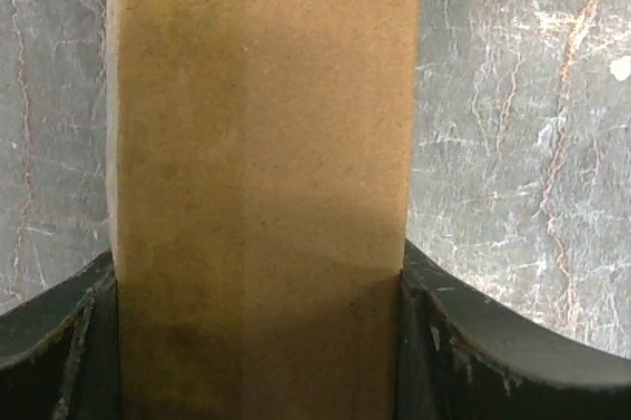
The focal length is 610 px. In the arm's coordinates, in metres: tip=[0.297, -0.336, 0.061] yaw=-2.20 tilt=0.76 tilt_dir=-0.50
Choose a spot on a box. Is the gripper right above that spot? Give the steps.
Box: pixel (264, 17)
Where the gripper would land: (262, 241)
Gap right in the picture ≈ 0.008 m
Gap up in the picture ≈ 0.048 m
Picture right, in the arm's axes = (cos(yaw), sin(yaw)) = (cos(-2.20), sin(-2.20)) = (-0.589, -0.808)
Picture up, in the arm's axes = (-sin(yaw), cos(yaw)) = (0.808, -0.589)
Move = gap right × picture right + gap up × picture up = 0.008 × (-0.589, -0.808) + 0.048 × (0.808, -0.589) = (0.034, -0.035) m
Target = tip + move = (0.297, -0.336) + (0.034, -0.035) = (0.331, -0.371) m
Distance to move = √(0.034² + (-0.035)²) = 0.049 m
Lined up (within 0.02 m)? 0.049 ≥ 0.02, so no
